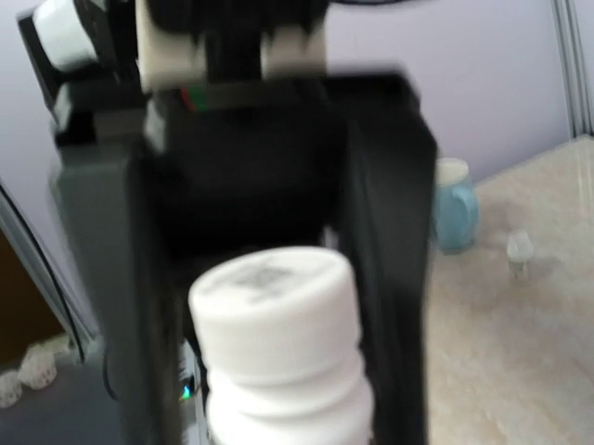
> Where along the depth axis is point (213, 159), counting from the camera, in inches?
4 in
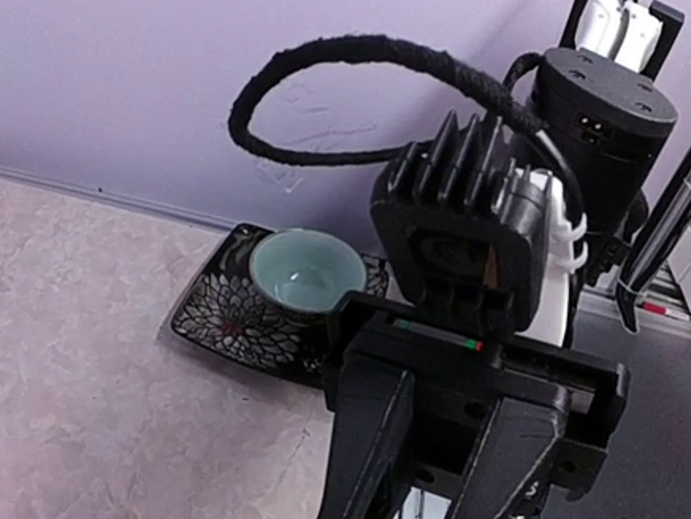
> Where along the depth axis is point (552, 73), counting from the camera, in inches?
7 in
